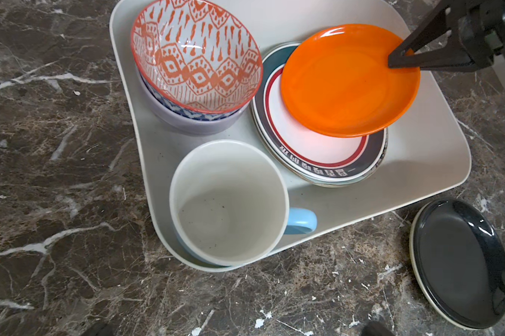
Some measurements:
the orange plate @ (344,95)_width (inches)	5
